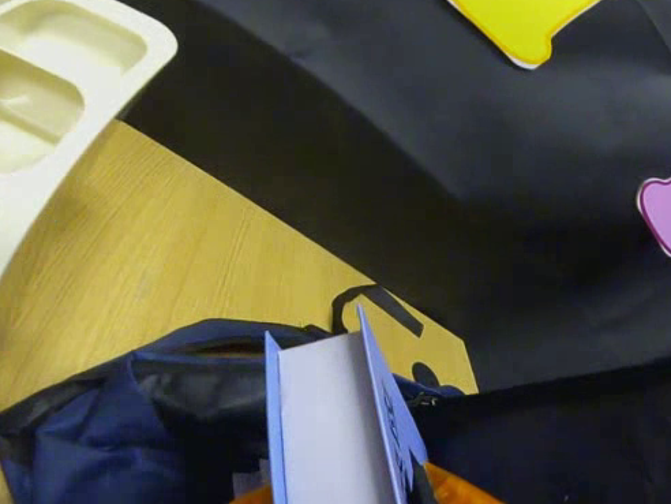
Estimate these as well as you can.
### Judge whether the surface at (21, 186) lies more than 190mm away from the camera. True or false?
false

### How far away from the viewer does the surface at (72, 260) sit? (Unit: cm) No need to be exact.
28cm

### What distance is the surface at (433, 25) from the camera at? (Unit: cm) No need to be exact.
38cm

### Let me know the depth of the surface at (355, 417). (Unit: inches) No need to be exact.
5in

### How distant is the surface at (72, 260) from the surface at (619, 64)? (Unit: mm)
580mm

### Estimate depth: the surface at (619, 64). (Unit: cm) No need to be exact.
37cm

